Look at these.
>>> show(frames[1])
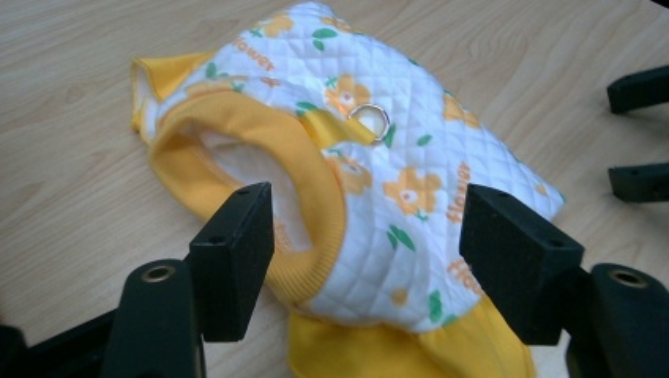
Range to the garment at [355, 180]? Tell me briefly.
Depth: 0.142 m.
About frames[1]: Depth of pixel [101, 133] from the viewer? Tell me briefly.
Depth: 0.205 m.
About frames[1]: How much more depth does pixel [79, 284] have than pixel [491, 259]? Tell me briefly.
About 0.075 m further away.
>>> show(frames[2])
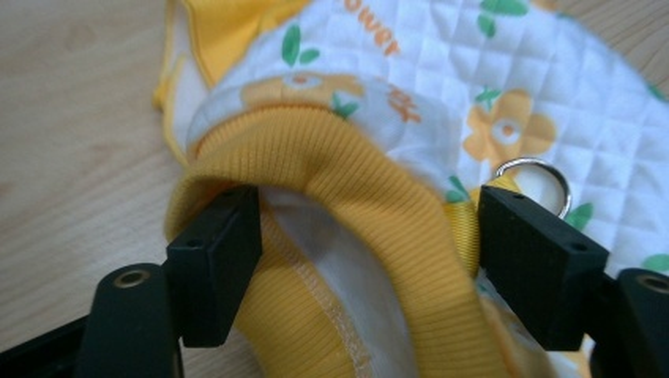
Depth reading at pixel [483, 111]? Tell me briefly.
Roughly 0.119 m from the viewpoint.
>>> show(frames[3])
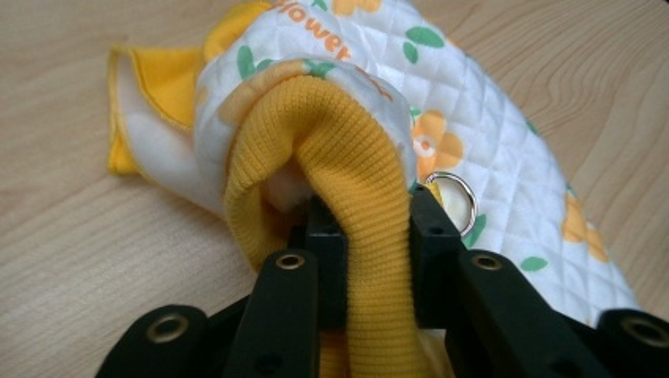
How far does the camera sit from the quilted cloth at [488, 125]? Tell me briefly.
Close to 0.124 m.
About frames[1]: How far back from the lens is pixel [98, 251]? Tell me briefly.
I'd say 0.168 m.
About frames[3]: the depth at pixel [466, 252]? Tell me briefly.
Roughly 0.074 m.
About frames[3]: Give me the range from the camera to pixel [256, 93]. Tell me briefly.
Its depth is about 0.077 m.
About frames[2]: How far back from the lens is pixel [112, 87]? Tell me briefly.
The camera is 0.136 m from pixel [112, 87].
